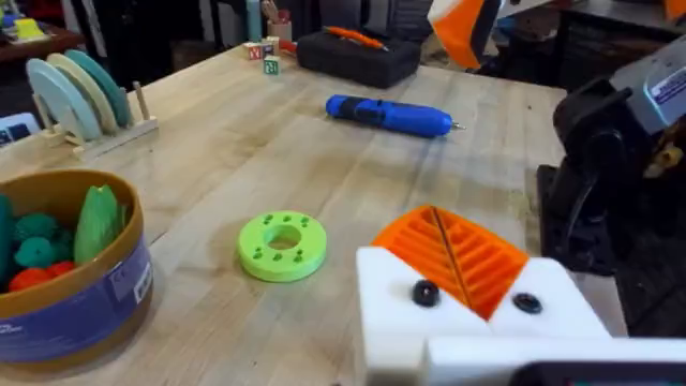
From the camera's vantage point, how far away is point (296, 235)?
15.82 inches

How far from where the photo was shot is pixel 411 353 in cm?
9.0

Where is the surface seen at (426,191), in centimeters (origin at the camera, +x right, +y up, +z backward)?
(11.1, 0.7, -50.3)

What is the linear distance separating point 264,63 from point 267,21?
23.5 centimetres

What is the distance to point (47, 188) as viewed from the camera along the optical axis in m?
0.325

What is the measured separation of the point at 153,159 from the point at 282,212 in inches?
9.03

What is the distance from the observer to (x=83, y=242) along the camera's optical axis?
277 mm

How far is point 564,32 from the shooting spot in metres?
1.531

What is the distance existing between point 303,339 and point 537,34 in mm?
1791

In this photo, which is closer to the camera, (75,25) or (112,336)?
(112,336)

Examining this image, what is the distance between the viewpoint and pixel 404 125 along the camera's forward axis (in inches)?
24.19

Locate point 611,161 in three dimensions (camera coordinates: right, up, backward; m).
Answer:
(0.263, 0.034, -0.378)

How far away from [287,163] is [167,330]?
0.279m

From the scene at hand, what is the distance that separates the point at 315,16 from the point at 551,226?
1.536 m

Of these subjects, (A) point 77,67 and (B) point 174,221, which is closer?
(B) point 174,221

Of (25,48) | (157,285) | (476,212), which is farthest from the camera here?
(25,48)

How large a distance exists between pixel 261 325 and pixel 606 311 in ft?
1.031

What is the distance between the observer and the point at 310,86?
2.555 feet

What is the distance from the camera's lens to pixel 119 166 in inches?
20.03

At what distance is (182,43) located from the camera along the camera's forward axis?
228.5cm

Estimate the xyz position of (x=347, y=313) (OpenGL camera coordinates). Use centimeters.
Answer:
(0.7, -10.2, -34.2)

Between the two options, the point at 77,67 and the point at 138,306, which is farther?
the point at 77,67

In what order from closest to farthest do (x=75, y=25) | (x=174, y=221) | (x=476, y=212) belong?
(x=174, y=221)
(x=476, y=212)
(x=75, y=25)
